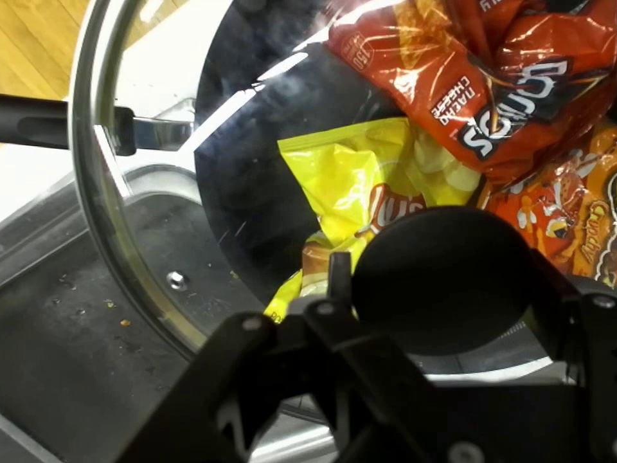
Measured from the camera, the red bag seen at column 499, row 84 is 219 mm away.
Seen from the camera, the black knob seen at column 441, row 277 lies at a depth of 145 mm.
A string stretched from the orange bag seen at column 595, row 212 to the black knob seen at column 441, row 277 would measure 143 mm.
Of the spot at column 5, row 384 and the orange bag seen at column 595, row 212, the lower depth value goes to the orange bag seen at column 595, row 212.
